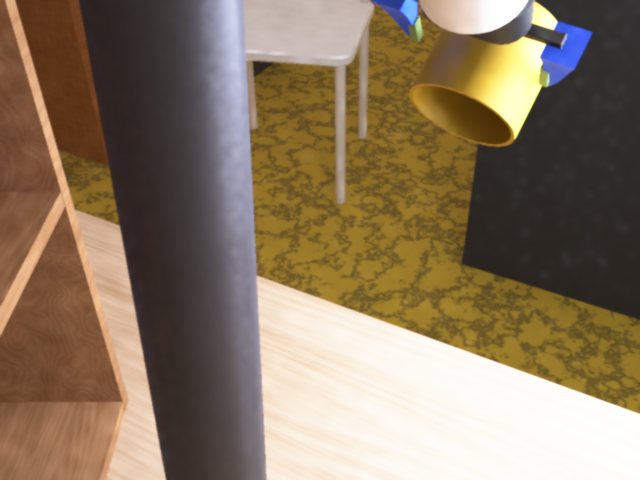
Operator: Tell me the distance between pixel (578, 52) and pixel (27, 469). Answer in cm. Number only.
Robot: 57.8
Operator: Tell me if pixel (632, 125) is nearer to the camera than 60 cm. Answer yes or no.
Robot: No
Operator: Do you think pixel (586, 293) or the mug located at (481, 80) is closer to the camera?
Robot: mug located at (481, 80)
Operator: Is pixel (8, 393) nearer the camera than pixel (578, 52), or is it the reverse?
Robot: pixel (578, 52)
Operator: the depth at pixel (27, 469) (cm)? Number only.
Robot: 65.6
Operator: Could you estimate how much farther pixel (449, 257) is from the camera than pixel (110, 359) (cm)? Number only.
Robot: 123.3
